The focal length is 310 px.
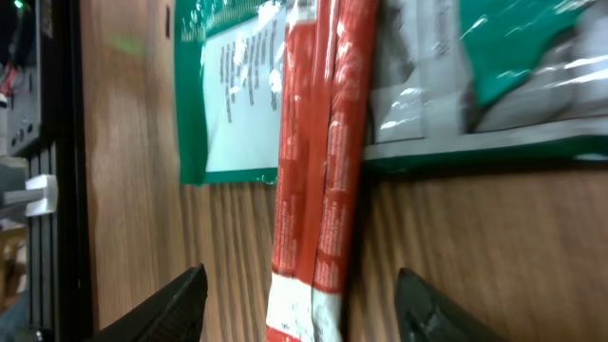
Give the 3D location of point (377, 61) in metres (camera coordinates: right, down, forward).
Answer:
(0.023, -0.033, 0.093)

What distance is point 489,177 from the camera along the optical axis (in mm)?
87

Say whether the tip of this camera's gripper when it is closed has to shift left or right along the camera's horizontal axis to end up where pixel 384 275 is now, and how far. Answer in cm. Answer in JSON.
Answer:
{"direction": "right", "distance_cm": 2.8}

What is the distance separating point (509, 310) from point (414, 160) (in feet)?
0.16

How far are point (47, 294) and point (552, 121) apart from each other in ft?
0.94

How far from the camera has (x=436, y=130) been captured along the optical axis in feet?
0.27

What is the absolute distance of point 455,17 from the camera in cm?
8.1

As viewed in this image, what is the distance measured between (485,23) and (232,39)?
0.10 m

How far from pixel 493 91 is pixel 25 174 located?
318mm

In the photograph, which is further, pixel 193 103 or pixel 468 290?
pixel 193 103

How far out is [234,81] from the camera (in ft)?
0.43

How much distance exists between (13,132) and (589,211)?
13.21 inches

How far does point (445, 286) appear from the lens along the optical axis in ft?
0.30

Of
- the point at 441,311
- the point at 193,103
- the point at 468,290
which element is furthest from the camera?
the point at 193,103

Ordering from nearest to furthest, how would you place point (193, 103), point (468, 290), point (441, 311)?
point (441, 311) → point (468, 290) → point (193, 103)

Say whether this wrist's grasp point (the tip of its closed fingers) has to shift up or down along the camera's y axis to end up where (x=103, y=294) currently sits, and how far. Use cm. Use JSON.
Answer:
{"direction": "down", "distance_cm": 4.8}

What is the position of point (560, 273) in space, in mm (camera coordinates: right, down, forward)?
(66, 26, 77)

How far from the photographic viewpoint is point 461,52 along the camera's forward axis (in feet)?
0.26

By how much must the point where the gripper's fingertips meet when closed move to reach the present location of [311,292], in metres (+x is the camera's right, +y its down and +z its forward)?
(0.004, 0.005, 0.006)

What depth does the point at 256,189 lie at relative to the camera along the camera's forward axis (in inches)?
5.31

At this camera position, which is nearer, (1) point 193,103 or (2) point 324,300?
(2) point 324,300

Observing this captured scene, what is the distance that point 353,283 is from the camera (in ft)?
0.35

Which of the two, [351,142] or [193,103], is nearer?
[351,142]

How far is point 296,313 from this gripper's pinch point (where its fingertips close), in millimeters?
18

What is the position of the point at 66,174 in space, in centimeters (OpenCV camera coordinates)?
(-16.8, 0.3, 21.8)

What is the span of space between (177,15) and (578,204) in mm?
172

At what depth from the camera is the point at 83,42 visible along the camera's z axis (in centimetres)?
24.6
